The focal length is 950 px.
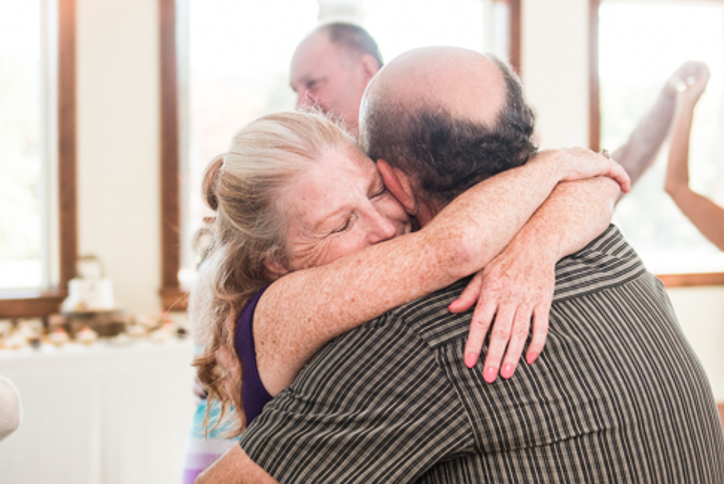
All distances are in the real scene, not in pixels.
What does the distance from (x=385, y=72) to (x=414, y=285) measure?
268 mm

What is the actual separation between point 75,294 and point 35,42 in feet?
4.73

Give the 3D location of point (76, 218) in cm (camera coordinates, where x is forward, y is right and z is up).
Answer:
(488, -150, 13)

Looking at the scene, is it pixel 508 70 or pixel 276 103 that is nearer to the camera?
pixel 508 70

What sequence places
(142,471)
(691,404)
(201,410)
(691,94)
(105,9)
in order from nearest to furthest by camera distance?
(691,404), (201,410), (691,94), (142,471), (105,9)

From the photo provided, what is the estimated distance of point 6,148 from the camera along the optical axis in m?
4.92

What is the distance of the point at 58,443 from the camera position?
393 cm

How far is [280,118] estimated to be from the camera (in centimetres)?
122

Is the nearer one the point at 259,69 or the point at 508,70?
the point at 508,70

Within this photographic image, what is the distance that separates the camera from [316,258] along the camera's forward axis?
1.18 m

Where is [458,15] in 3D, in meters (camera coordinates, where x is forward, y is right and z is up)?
(5.78, 0.58, 1.37)

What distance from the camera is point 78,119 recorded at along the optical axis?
4.86m

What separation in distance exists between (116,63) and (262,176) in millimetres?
4008

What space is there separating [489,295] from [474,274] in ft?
0.23

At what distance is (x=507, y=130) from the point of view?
3.59ft

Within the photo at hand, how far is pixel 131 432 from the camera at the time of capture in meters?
4.05

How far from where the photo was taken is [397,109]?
1095 millimetres

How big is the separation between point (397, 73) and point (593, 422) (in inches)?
17.3

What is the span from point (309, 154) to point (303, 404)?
13.0 inches

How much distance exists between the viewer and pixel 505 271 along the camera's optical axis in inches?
41.1

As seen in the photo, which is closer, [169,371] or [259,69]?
[169,371]

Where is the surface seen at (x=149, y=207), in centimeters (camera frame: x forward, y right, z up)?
(502, -114, 18)

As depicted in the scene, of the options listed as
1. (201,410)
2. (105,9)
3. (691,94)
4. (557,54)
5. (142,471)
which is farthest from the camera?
(557,54)
